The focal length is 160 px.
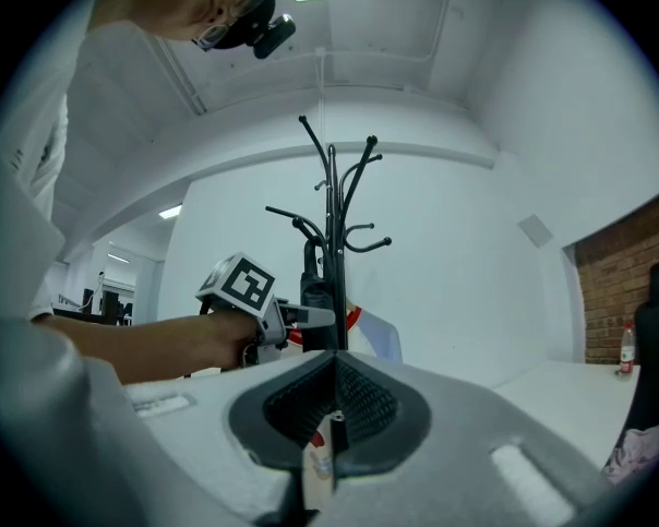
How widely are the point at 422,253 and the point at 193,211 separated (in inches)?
57.00

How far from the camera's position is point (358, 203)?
828 mm

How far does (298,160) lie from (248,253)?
66.7cm

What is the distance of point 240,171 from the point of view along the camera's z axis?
0.992m

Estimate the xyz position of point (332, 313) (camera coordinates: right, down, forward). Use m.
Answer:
(0.004, 0.087, 0.279)

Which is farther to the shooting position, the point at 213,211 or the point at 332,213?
the point at 213,211

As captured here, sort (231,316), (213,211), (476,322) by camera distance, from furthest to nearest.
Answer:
1. (213,211)
2. (476,322)
3. (231,316)

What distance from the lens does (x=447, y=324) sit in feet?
1.993

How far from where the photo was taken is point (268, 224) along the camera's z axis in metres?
0.834

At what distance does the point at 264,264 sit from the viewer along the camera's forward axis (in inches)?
30.16

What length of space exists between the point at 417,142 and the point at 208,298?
52.25 inches

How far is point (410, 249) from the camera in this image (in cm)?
73.1

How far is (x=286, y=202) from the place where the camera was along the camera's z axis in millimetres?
866

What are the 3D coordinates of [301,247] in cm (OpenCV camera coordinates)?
(-13.2, -7.8, 77.5)

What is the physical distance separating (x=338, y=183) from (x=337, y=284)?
12.05 inches

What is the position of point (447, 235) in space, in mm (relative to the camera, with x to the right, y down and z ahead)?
(611, -150, 735)

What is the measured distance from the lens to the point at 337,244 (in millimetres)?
387

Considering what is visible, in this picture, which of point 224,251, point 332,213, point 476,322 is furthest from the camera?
point 224,251

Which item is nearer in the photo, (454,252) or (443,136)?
(454,252)

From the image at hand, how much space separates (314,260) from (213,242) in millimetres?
814

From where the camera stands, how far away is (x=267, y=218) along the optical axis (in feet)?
2.776

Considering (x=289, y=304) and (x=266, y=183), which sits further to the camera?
(x=266, y=183)

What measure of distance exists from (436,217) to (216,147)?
1737mm
